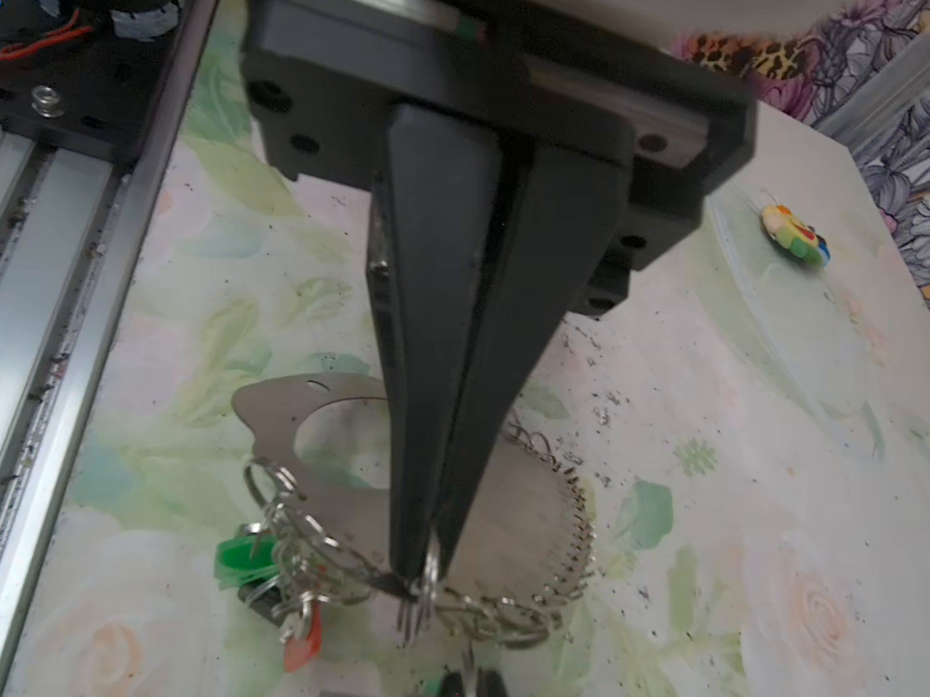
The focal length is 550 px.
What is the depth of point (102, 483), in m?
0.199
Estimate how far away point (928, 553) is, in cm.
39.8
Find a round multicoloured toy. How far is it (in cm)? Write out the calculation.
Pixel: (790, 231)
Edge pixels: (763, 210), (827, 262)
Size in pixels = √((827 − 763)² + (262 − 210)²) = 82 px
True size ≈ 7.0 cm
Distance from the camera = focal length × true size / size in pixels = 550 × 7.0 / 82 = 47.0 cm
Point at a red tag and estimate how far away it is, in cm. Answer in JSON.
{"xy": [303, 648], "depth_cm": 19.8}
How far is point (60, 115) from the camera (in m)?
0.244
